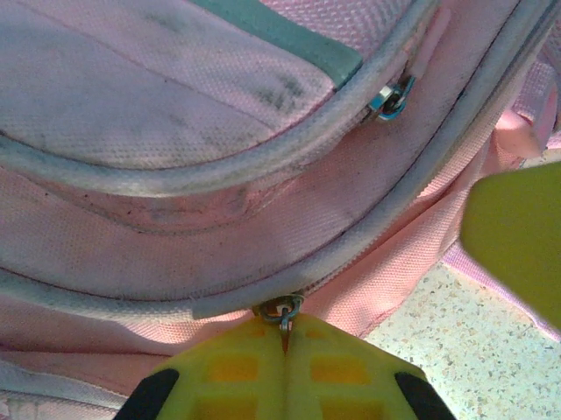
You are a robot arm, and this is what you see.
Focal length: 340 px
- Tell me the distance between the camera and pixel (136, 43).
- 7.1 centimeters
- Tell me the distance between the camera and pixel (514, 111).
- 11.7 centimeters
- Tell me the distance between the camera and pixel (132, 61).
- 7.1 centimeters
- Tell me the distance between the camera and pixel (157, 396).
- 5.6 centimeters
